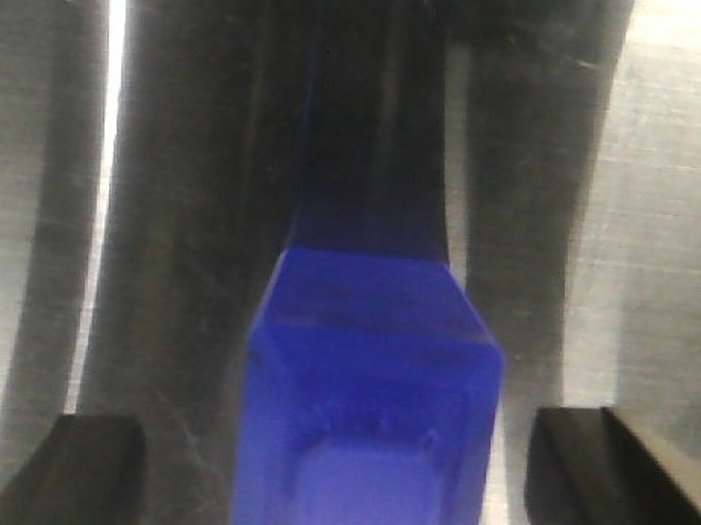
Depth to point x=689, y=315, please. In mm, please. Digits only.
196
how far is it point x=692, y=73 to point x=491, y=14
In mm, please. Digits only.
51
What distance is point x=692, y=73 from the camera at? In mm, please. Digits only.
186
